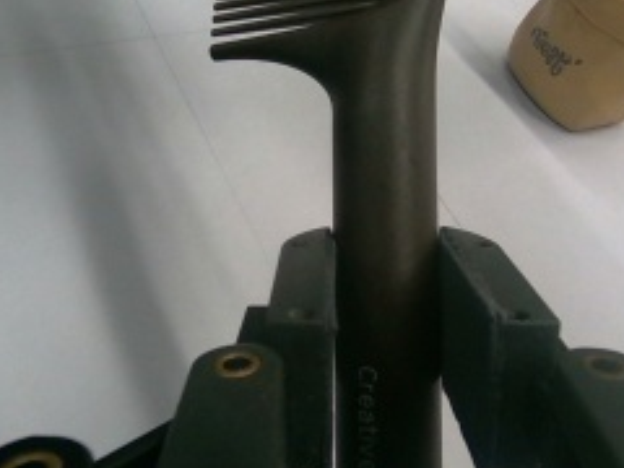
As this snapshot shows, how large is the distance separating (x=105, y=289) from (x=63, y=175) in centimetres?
6.2

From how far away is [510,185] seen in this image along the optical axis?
28.5 cm

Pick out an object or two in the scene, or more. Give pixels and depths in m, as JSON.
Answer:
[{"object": "comb", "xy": [383, 94], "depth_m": 0.090}, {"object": "small tan pouch", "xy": [607, 35], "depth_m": 0.274}]

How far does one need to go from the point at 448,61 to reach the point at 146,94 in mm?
178

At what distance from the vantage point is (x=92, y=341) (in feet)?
0.671

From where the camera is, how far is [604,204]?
11.31 inches

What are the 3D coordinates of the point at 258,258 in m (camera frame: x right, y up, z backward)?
(-0.022, -0.010, -0.236)

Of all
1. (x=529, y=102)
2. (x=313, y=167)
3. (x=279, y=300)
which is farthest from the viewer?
(x=529, y=102)

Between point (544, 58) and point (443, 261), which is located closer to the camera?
point (443, 261)

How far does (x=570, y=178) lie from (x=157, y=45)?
23.2cm

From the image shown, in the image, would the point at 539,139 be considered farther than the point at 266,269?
Yes

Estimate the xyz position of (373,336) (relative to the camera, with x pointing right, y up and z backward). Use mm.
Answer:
(10, -16, -87)

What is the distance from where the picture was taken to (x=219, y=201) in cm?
25.1

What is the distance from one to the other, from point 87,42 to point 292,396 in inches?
11.12

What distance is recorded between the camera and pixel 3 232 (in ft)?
0.743

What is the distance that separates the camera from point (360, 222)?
0.090 metres

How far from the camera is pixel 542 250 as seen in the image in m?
0.262

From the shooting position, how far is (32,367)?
19.6cm
